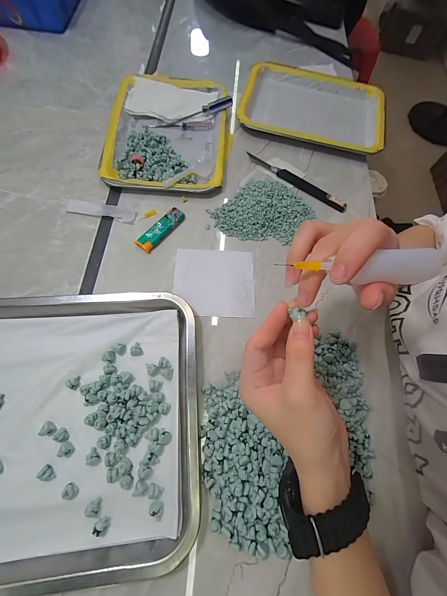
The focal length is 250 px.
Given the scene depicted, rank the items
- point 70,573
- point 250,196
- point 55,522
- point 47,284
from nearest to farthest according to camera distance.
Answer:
point 70,573 < point 55,522 < point 47,284 < point 250,196

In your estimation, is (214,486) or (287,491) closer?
(287,491)

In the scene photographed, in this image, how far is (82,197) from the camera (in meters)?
0.379

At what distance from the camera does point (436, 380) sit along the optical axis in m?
0.224

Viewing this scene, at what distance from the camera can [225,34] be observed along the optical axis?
1.942 feet

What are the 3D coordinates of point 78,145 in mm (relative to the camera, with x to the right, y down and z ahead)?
(-240, -254, 414)

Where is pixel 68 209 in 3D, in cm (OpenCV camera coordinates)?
(-22.9, -13.1, 36.9)

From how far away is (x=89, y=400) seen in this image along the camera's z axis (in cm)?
27.3

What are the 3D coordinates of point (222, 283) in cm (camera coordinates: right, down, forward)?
(0.0, -2.0, 33.7)

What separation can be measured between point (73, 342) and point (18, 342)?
6.3cm

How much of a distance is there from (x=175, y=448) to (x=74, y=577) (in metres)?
0.121

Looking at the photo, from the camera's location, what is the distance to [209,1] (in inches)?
23.76

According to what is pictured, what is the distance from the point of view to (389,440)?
0.951 ft

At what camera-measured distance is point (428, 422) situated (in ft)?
0.747

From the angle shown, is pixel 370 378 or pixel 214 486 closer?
pixel 214 486

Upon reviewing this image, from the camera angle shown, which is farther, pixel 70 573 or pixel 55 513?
pixel 55 513

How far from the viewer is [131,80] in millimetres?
453

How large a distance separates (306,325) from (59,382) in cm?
27.8

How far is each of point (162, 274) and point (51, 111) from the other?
1.275 feet

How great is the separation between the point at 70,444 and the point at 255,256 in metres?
0.310

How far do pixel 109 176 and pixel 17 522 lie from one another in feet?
1.388

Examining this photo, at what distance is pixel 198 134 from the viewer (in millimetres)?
431

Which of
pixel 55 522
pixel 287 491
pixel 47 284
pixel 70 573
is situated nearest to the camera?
pixel 287 491
